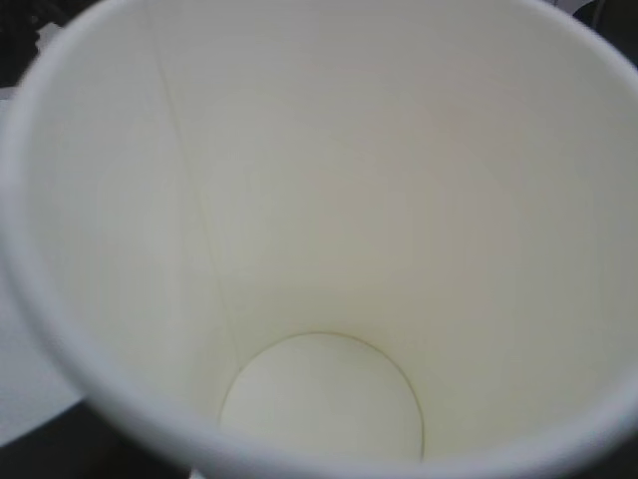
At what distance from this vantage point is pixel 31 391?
29.1cm

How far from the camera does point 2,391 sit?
29.1 centimetres

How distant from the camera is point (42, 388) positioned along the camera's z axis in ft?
0.954
